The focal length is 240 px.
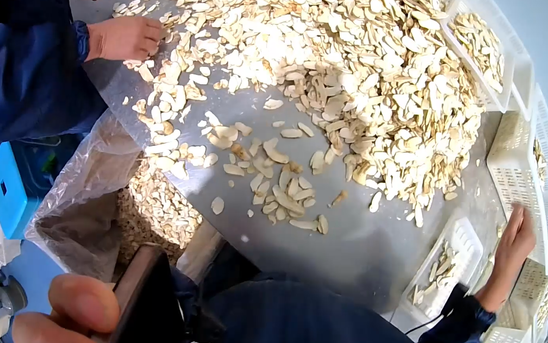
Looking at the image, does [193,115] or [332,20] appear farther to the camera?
[193,115]

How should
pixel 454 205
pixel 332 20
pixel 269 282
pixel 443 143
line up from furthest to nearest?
pixel 454 205 > pixel 443 143 > pixel 332 20 > pixel 269 282

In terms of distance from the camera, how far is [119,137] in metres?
0.560

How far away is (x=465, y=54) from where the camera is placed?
0.271m

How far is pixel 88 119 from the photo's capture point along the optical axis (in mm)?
545

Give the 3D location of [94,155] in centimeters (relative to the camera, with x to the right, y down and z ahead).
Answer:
(-48.1, -5.1, 51.2)

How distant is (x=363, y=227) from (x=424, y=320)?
30.9 cm

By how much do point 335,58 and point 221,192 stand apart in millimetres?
304

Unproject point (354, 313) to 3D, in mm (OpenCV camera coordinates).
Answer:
(94, 165, 234)

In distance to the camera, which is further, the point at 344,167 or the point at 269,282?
the point at 344,167

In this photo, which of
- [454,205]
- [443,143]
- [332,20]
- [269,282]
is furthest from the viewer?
[454,205]

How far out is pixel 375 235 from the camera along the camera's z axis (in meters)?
0.424

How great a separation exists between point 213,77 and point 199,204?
0.744 feet

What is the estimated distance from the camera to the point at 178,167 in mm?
379

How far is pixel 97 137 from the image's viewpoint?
467 millimetres

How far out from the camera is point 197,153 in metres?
0.382

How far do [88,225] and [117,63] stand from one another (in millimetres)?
477

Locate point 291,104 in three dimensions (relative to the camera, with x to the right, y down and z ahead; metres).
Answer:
(0.031, -0.121, 0.424)

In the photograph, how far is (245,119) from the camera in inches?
15.97

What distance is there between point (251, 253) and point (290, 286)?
0.448 feet

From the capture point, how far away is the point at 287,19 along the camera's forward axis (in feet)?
1.190

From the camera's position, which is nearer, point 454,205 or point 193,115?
point 193,115

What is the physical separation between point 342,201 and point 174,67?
0.395 meters
